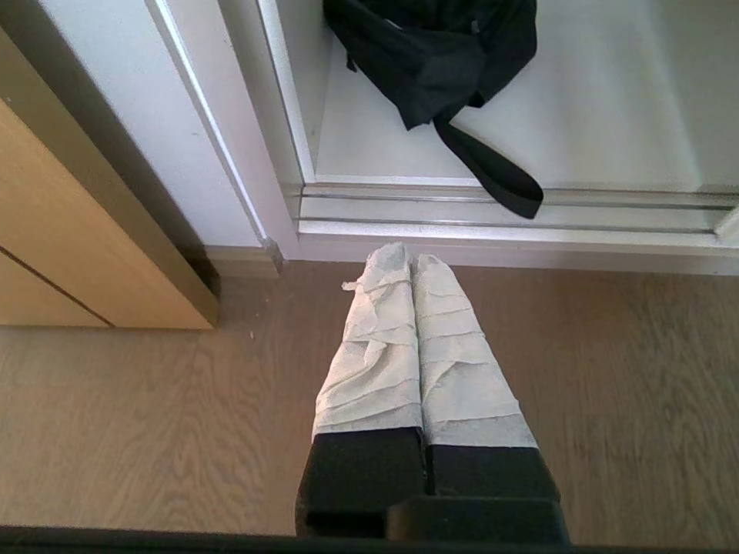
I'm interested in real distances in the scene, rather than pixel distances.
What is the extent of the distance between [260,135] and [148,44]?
15.0 centimetres

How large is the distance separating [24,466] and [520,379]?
702 mm

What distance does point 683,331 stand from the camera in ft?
2.424

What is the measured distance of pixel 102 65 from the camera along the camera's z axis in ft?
1.469

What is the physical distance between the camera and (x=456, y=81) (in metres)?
0.738

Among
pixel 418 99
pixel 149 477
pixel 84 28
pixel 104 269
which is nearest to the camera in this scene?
pixel 84 28

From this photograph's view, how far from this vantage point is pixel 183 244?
731 millimetres

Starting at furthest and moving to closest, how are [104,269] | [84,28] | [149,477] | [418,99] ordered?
1. [418,99]
2. [149,477]
3. [104,269]
4. [84,28]

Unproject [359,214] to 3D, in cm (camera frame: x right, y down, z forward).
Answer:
(-1.4, -9.2, 73.1)

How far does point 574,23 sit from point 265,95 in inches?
24.23

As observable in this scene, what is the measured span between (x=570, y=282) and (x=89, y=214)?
26.04 inches

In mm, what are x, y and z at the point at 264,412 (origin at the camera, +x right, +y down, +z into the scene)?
(-147, 190, 692)

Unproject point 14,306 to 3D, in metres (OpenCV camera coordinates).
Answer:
(-0.511, 0.042, 0.699)

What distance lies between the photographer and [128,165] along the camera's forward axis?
0.572 metres

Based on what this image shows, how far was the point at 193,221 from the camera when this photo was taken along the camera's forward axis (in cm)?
68.5

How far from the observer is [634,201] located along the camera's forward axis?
0.740 metres

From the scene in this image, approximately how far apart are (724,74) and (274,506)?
3.153ft

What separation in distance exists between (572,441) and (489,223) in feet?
1.057

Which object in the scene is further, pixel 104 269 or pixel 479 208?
pixel 479 208

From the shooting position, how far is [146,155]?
564mm

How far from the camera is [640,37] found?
85.7 cm

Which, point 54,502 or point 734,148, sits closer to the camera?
point 54,502
